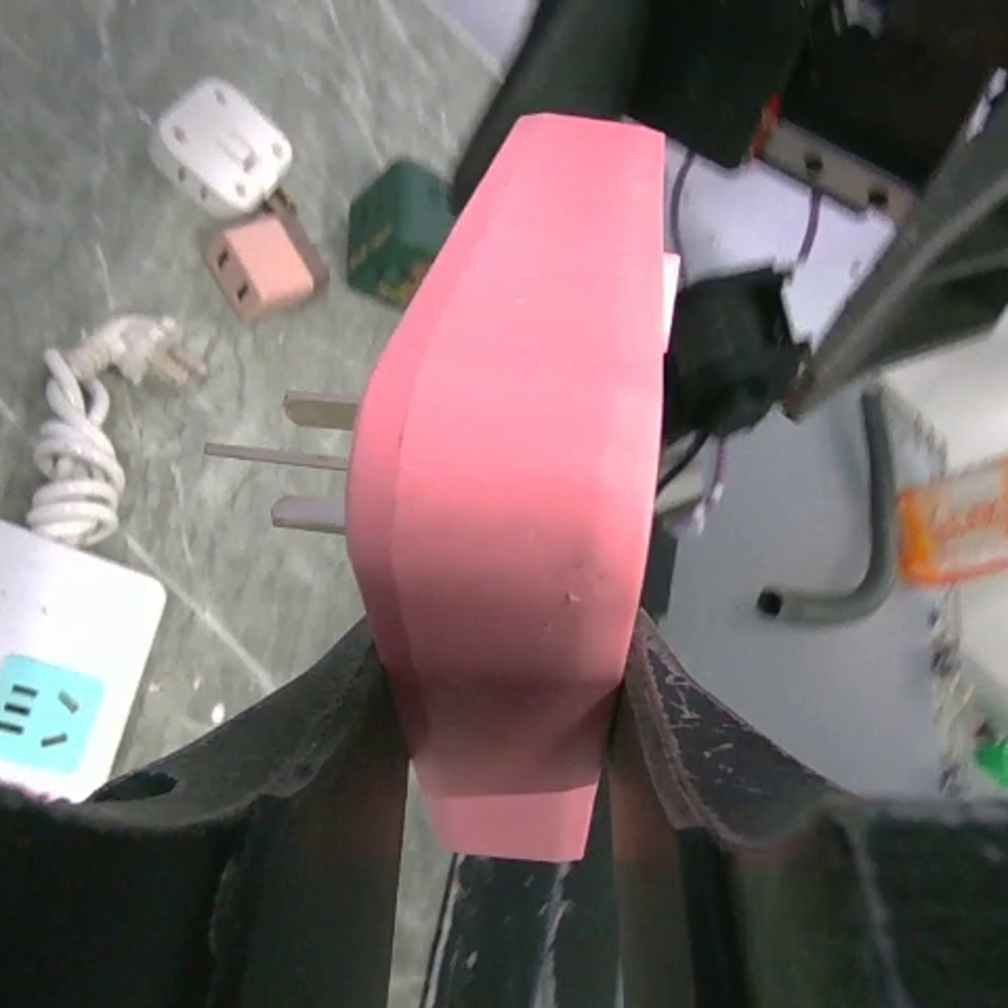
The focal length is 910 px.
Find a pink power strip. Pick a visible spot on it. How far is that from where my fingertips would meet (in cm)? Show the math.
Where the fingertips would meet: at (517, 616), depth ≈ 14.9 cm
Pink power strip: at (509, 410), depth ≈ 8.2 cm
Forward = object depth - fingertip depth = 8.2 - 14.9 = -6.7 cm
Right of the fingertips ≈ 0.2 cm
Down from the fingertips ≈ -2.6 cm
Straight-line distance = √(forward² + right² + down²) = √((-6.7)² + 0.2² + (-2.6)²) = 7.2 cm
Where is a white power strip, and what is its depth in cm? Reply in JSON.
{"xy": [3, 681], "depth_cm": 29.9}
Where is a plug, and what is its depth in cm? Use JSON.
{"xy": [219, 148], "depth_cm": 44.9}
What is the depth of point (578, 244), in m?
0.10
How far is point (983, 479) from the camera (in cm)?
83.3
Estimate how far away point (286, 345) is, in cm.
46.0
